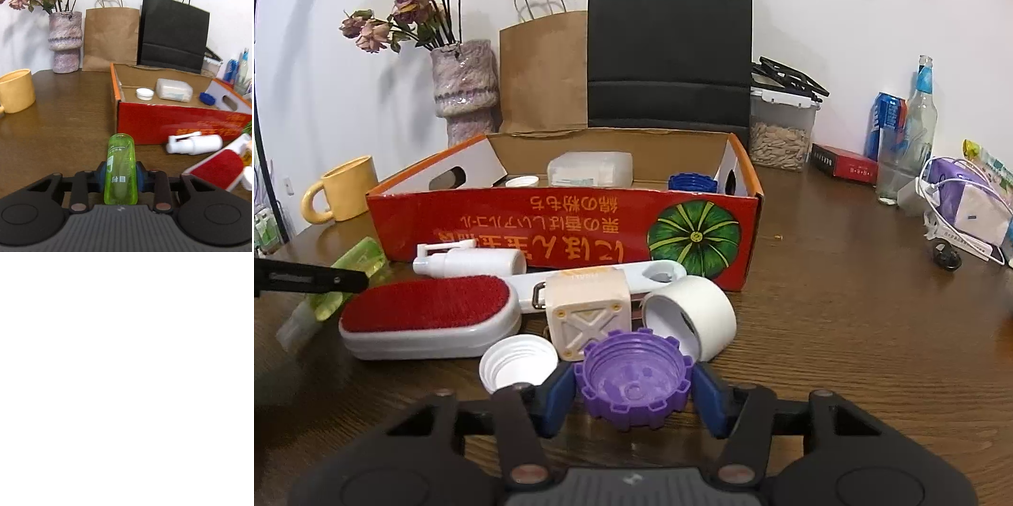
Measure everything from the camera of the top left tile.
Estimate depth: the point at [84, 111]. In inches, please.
about 10.8in

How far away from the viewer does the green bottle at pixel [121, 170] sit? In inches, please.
about 5.1in

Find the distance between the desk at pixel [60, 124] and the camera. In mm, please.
about 234mm

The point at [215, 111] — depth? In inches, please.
about 7.4in

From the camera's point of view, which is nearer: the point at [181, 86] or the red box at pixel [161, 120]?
the red box at pixel [161, 120]

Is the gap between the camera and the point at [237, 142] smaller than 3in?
no

